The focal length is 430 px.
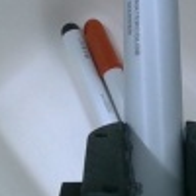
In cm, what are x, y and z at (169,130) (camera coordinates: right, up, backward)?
(1.5, -0.7, -9.1)

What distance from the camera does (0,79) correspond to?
0.316 meters

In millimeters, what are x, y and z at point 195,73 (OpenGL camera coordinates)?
(67, 17, -292)

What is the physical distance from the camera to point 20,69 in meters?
0.320

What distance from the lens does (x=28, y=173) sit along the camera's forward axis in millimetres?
296

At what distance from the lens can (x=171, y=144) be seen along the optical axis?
9.0 cm

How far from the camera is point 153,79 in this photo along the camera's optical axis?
0.303ft

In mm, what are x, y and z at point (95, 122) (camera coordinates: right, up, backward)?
(-2, -17, -290)

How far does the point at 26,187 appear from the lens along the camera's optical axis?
0.957ft

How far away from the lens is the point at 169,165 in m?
0.089

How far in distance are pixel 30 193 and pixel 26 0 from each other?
130mm

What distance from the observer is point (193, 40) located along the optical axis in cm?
27.8

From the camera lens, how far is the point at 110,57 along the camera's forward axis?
0.300 metres
